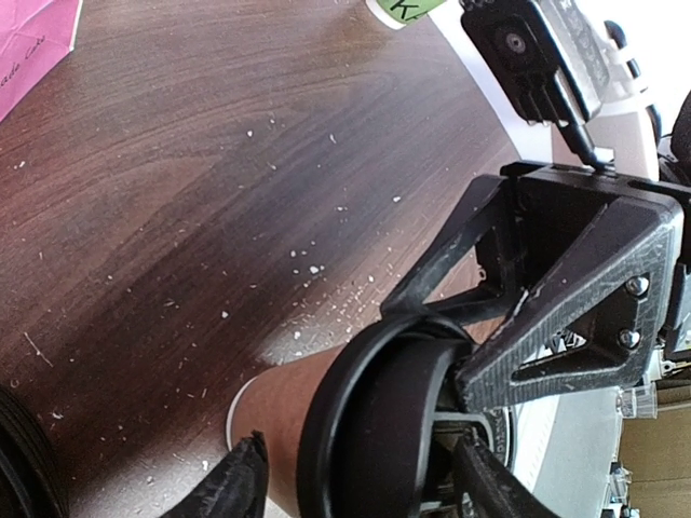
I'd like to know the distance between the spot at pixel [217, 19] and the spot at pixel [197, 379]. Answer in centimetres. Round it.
Around 24 cm.
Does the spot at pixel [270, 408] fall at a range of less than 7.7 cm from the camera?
no
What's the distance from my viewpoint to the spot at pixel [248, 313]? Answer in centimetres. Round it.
Depth: 18 cm.
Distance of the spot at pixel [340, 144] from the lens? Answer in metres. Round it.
It's roughly 0.25 m from the lens.
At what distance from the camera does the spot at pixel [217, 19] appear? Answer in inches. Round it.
Looks like 8 in.
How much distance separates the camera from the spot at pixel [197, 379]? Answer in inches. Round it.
The spot at pixel [197, 379] sits about 6 in away.
